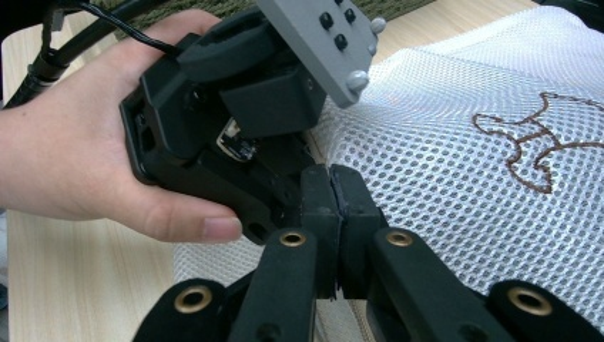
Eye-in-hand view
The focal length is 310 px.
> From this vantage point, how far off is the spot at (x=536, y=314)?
61 millimetres.
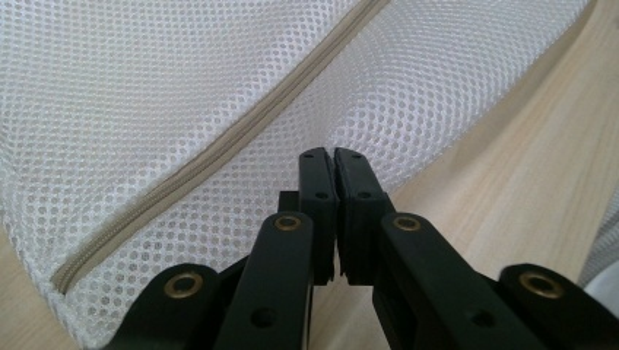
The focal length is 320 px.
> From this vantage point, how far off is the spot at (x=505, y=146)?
153 millimetres.
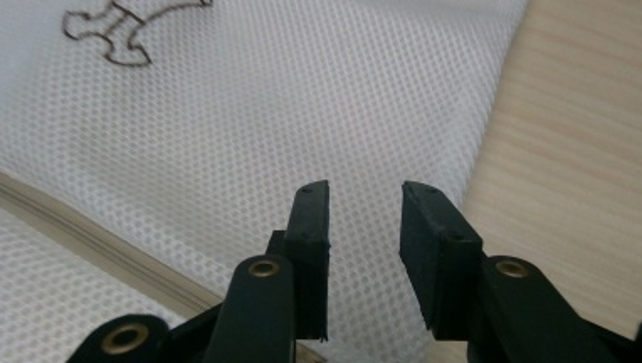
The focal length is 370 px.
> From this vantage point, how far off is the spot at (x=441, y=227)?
78 millimetres.
